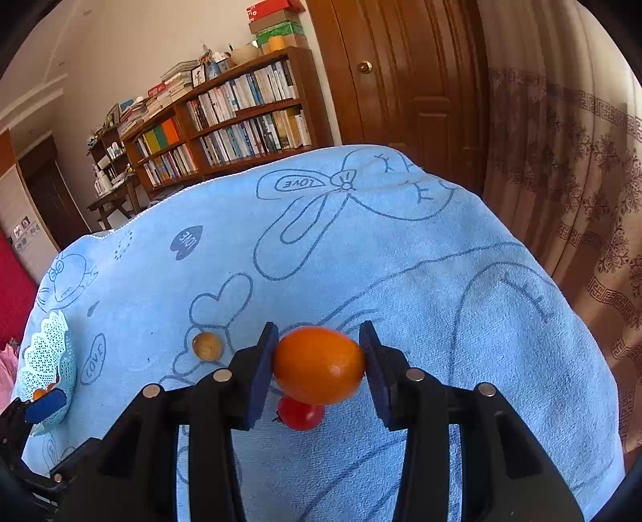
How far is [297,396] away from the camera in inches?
3.89

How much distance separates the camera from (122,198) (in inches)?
92.78

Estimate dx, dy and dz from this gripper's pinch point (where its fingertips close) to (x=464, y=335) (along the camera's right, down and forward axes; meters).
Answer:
(0.100, 0.013, 0.016)

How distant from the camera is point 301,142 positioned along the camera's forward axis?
3.754 feet

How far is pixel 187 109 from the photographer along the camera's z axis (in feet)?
3.775

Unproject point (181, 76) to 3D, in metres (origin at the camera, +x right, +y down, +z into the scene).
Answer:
(-0.775, -1.059, 0.927)

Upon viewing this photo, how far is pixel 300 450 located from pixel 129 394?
0.187m

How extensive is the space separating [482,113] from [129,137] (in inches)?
94.54

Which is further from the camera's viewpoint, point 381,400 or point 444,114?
point 444,114

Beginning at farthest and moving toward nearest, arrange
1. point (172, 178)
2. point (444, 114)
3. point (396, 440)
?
point (172, 178) → point (444, 114) → point (396, 440)

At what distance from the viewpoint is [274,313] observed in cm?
21.2

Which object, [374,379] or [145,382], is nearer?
[374,379]

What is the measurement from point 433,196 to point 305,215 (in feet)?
0.520

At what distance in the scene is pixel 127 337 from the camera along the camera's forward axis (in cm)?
22.4

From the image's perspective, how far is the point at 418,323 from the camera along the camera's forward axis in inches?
6.78

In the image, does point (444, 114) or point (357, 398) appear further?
point (444, 114)

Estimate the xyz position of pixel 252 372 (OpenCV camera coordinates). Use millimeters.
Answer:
(-24, 38, 80)

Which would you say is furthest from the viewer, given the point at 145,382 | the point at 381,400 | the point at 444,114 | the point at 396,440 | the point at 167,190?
the point at 167,190

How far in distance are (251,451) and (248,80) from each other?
1.392m

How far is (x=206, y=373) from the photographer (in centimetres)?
18.0

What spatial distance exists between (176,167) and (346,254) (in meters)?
1.826

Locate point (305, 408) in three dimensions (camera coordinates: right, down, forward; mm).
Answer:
(-8, 85, 129)

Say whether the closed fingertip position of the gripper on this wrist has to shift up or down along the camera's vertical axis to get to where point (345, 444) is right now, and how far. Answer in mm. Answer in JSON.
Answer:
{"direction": "down", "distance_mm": 74}

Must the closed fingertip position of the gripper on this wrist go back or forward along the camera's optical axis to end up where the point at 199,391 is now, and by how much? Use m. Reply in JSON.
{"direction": "back", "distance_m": 0.064}

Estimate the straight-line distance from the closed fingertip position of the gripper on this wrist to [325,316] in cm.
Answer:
7.1

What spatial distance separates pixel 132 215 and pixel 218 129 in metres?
2.209

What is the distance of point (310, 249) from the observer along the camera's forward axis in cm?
25.7
